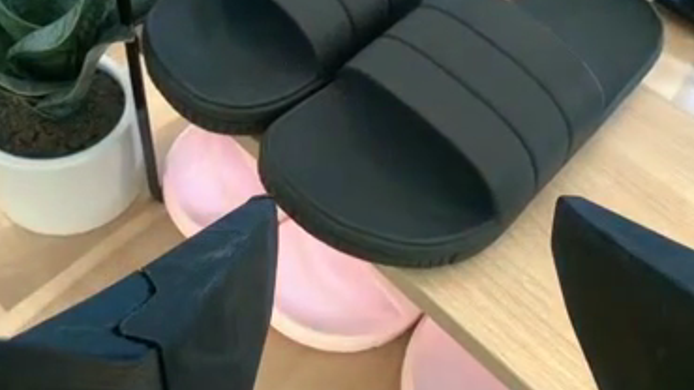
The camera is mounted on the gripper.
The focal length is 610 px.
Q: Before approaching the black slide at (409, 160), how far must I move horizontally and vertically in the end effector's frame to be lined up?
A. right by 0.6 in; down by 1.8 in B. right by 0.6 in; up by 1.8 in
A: A.
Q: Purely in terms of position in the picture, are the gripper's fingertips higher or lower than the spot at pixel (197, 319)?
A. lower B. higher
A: B.
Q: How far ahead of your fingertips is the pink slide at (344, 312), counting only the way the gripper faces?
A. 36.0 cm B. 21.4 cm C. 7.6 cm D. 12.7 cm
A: B.
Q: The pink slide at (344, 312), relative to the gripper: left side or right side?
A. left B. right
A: A.
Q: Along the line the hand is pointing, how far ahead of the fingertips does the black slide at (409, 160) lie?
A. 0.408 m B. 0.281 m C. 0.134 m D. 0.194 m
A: C.
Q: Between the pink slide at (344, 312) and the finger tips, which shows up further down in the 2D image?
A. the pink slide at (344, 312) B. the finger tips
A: A.
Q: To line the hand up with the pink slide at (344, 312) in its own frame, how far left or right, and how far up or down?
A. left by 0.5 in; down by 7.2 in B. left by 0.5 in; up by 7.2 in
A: A.
